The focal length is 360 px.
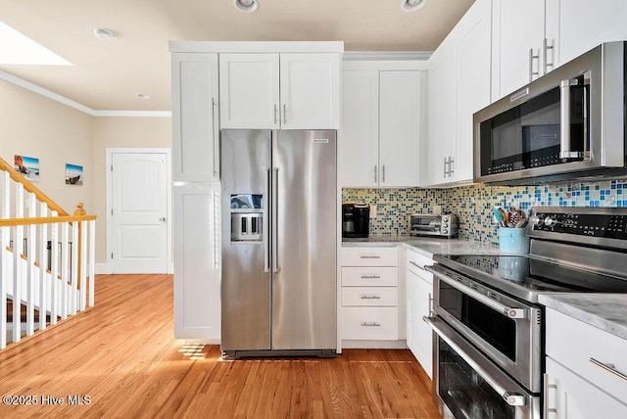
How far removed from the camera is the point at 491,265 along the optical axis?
1639 mm

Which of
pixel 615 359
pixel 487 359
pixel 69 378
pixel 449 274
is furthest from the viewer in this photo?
pixel 69 378

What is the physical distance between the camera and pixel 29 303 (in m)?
3.13

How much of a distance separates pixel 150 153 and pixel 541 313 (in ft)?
19.3

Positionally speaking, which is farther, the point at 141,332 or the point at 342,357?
the point at 141,332

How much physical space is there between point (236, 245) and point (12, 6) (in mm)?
2508

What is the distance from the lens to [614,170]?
1334 mm

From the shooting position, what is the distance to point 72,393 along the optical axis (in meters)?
2.19

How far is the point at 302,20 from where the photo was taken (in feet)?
9.31

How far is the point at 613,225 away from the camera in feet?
4.85

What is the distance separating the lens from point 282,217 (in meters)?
2.66

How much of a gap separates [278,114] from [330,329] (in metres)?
1.67

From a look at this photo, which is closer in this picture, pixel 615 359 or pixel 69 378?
pixel 615 359

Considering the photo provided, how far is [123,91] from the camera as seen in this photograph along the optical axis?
15.7ft

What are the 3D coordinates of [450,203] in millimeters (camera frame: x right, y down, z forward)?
(1240, -58, 3223)

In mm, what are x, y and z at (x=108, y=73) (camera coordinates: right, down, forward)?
(-2387, -1578, 4133)

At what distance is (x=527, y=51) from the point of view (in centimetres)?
165

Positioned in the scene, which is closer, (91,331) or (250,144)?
(250,144)

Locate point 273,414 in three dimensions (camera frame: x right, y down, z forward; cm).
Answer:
(-22, 115, 198)

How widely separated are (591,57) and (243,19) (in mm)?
2449

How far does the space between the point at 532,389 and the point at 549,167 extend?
82cm

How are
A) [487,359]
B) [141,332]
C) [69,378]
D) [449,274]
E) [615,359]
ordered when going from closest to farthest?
1. [615,359]
2. [487,359]
3. [449,274]
4. [69,378]
5. [141,332]

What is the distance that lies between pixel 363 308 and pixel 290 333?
1.96ft
